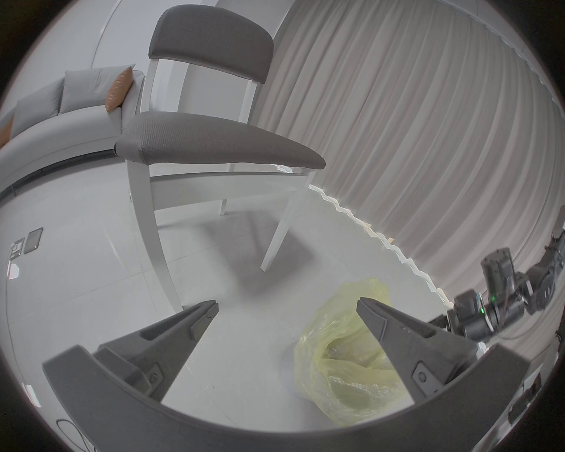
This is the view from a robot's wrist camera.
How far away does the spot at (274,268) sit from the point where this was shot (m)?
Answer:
The distance between the lens and the spot at (274,268) is 0.605 m.
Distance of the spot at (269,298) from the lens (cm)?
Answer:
The distance from the camera to the spot at (269,298) is 49.7 cm.
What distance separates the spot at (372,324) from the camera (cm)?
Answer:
From the viewpoint of this photo, the spot at (372,324) is 6.9 cm away.
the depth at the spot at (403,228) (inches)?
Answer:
Measured from the camera, the spot at (403,228) is 42.8 in away.
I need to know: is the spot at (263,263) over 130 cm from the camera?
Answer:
No
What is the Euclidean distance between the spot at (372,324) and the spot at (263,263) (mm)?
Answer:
The distance separating the spot at (372,324) and the spot at (263,263) is roughly 511 mm.
